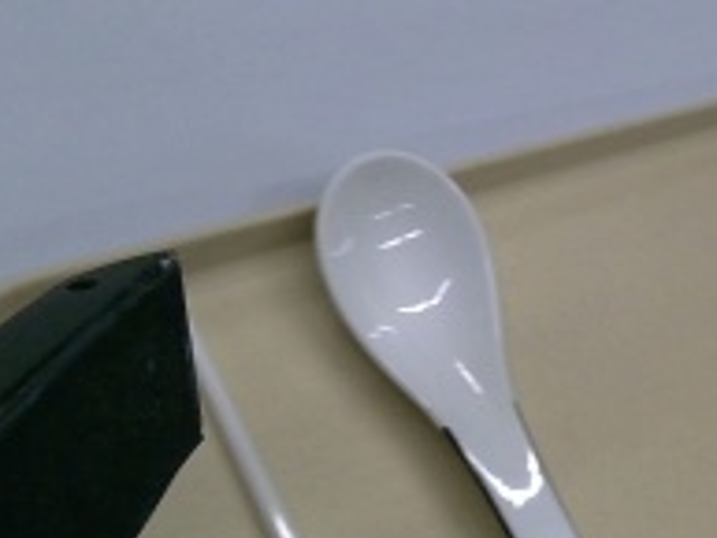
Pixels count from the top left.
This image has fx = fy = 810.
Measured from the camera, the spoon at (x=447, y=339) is 18.7 cm away.
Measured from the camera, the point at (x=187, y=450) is 9.5 cm away.
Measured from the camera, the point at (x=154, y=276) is 9.1 cm away.
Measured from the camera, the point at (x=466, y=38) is 27.2 cm away.
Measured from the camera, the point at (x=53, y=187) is 20.4 cm away.
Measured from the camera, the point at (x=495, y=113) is 25.3 cm away.
